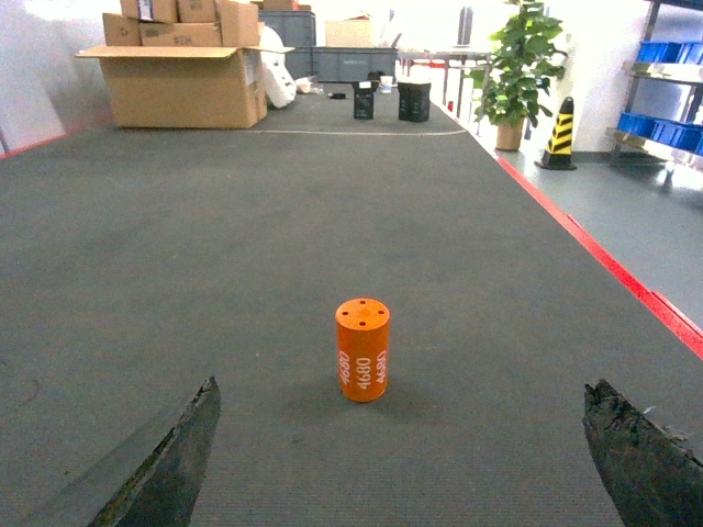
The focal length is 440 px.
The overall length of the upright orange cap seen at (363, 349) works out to 3.5in.
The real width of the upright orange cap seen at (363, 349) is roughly 1.6in.
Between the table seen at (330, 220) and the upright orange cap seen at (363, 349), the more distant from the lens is the table.
